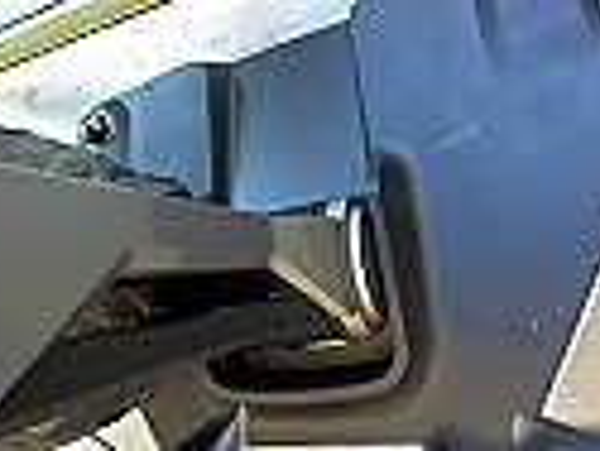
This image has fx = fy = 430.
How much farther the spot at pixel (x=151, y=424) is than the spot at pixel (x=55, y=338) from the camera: 349 mm.
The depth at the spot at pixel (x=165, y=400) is 483 mm.
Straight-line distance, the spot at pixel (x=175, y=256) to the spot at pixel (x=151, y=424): 379 mm.
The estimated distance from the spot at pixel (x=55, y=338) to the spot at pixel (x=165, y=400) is 385 mm.
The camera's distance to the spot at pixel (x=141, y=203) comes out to 176 mm.
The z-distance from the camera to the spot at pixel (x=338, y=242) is 328 mm.
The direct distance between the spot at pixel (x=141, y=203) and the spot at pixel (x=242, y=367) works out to 305 mm.
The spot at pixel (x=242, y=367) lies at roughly 440 mm from the camera.
